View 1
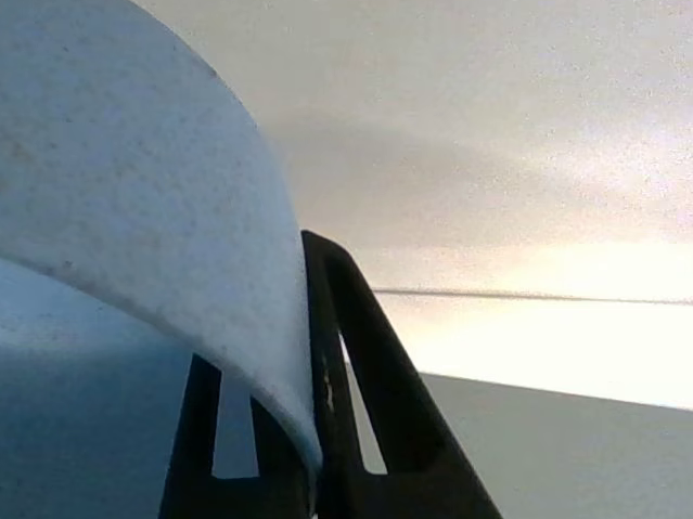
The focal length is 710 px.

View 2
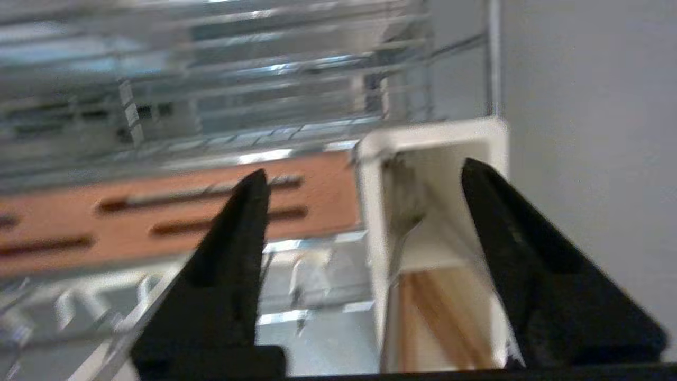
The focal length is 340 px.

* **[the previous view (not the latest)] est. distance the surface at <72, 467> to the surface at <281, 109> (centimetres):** 23.3
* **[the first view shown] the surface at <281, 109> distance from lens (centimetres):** 35.0
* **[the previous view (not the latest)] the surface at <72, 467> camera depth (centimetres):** 15.5
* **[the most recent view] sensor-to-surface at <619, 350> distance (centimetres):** 6.1
